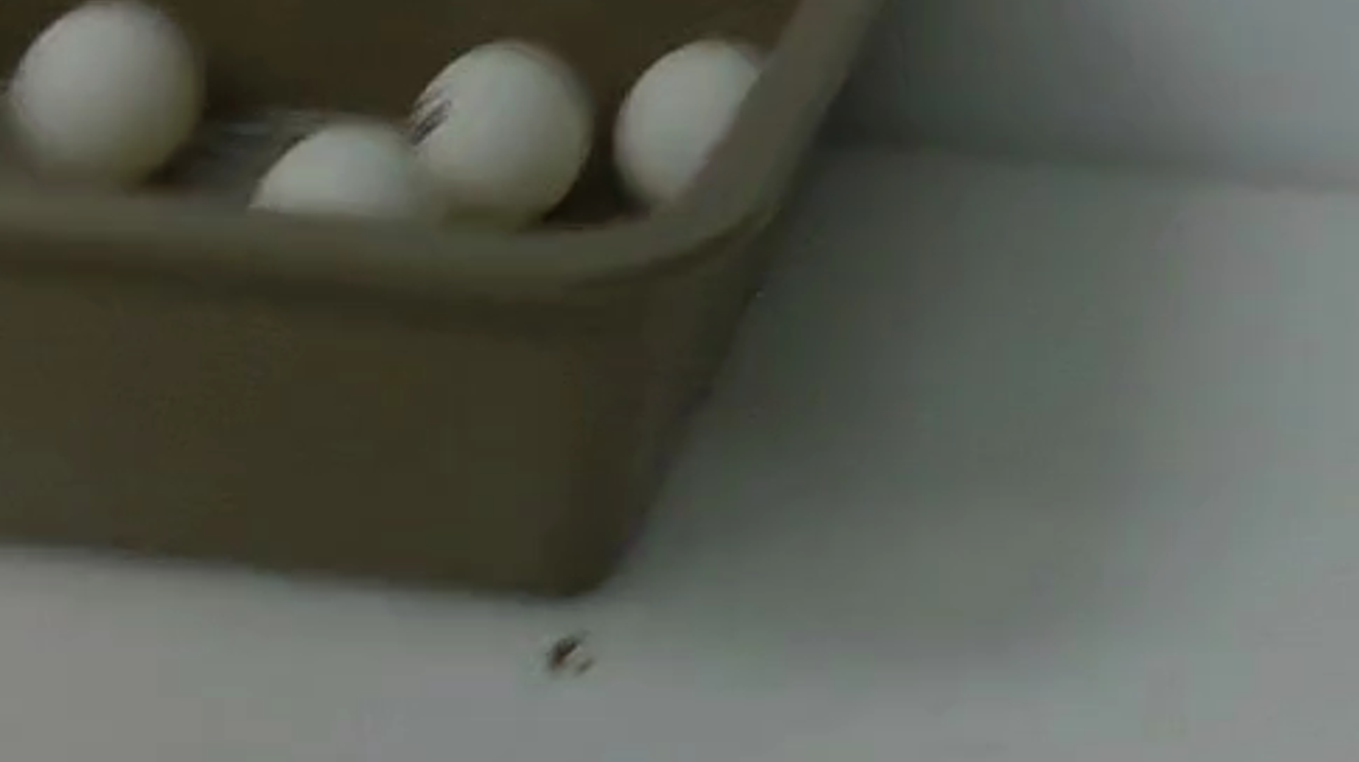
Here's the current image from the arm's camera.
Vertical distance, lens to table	12.0 inches.
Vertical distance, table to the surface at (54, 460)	1.1 inches.
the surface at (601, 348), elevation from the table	2.7 inches.
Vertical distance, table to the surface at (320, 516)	0.8 inches.
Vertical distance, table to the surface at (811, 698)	0.0 inches.
